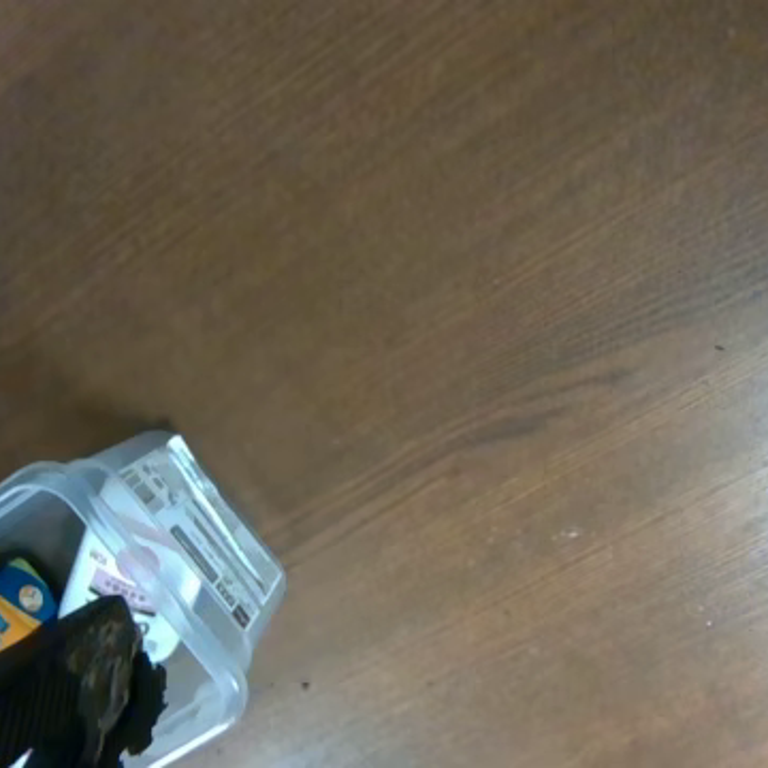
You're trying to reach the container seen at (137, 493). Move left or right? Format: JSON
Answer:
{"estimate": "left"}
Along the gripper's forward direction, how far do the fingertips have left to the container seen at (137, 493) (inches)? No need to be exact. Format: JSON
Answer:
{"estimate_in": 7}
